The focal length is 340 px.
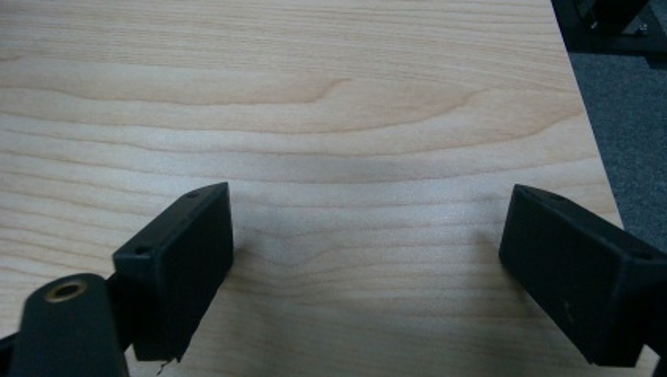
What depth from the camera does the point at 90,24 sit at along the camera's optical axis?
0.151m

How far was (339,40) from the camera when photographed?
14.5 centimetres

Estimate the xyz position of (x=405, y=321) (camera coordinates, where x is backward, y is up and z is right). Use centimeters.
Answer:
(-9.3, -3.6, 2.0)

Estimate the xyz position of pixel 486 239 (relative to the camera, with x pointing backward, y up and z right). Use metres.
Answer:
(-0.103, -0.016, 0.047)

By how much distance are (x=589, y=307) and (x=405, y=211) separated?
53 mm

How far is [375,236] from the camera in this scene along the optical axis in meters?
0.104

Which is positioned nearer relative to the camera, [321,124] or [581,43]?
[321,124]

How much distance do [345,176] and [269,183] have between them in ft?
0.082

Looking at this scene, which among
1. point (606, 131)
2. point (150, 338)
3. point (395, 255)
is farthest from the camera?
point (606, 131)

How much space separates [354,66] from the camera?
0.450ft

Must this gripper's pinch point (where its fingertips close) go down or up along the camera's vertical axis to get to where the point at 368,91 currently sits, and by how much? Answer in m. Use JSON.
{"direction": "up", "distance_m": 0.043}

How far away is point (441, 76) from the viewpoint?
0.441ft

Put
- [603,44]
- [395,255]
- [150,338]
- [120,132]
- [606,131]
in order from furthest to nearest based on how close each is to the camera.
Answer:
[603,44] > [606,131] > [120,132] > [395,255] > [150,338]

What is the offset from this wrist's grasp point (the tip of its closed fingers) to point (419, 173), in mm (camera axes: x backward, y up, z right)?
(-2, 11, 20)

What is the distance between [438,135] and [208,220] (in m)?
0.084

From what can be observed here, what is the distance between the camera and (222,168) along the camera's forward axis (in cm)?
11.6

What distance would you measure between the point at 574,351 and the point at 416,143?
74 millimetres

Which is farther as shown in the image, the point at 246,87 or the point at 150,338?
the point at 246,87

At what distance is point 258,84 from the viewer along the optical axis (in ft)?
0.438

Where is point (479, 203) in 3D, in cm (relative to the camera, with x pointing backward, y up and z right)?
(-10.9, -0.5, 4.7)

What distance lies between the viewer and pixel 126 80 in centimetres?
13.5

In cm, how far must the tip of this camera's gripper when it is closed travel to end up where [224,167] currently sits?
4.8

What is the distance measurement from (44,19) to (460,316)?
0.207 m

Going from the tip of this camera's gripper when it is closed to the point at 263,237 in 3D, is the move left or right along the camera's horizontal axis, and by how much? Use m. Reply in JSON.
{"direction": "left", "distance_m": 0.030}

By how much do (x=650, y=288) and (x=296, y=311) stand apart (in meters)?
0.075

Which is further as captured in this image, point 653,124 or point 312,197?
point 653,124

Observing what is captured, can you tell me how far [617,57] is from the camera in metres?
0.998
